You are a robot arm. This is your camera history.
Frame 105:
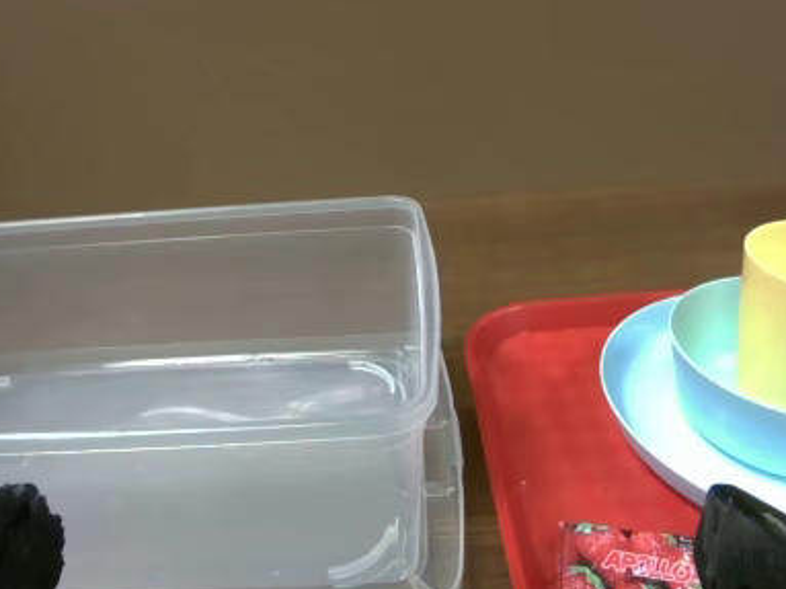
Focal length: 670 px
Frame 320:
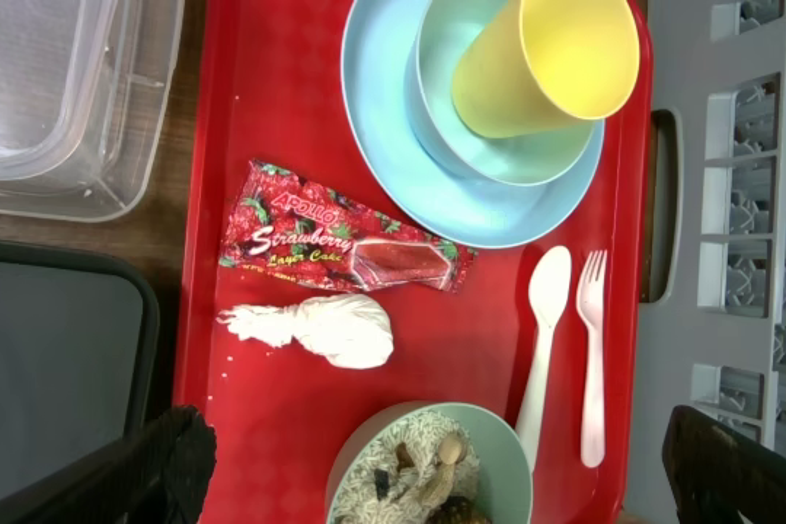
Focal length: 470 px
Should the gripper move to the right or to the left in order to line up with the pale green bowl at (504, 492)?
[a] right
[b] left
[a] right
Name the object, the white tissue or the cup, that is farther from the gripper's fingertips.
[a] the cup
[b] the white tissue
[a] the cup
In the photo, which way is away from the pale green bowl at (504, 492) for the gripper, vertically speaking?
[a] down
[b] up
[b] up
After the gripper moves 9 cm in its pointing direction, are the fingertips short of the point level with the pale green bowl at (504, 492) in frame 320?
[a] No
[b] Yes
[b] Yes
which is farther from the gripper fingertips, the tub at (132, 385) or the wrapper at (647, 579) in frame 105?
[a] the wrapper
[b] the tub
[b] the tub
